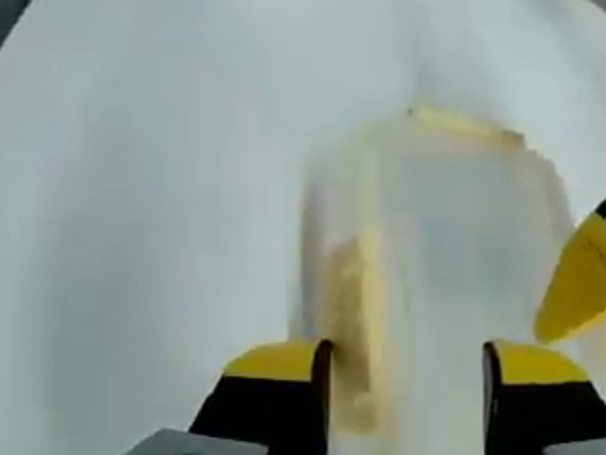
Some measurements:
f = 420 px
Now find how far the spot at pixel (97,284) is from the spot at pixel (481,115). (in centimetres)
27.2
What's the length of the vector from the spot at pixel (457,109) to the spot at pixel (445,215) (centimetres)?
9.3
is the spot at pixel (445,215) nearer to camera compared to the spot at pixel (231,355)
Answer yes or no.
No
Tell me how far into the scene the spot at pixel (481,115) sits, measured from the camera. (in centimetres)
28.1
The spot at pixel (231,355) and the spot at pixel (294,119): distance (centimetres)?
13.2
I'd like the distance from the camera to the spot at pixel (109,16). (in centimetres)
22.2
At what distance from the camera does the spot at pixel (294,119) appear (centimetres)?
23.1
